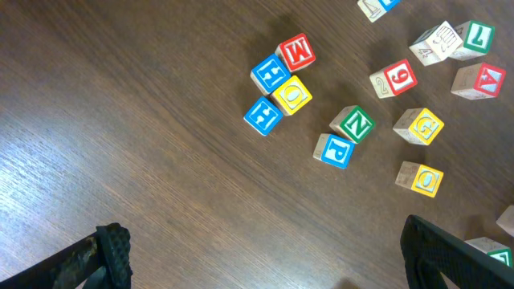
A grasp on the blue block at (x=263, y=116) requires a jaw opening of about 3.0 cm.
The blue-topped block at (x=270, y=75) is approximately 3.4 cm in width.
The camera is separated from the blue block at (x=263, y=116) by 27.1 cm.
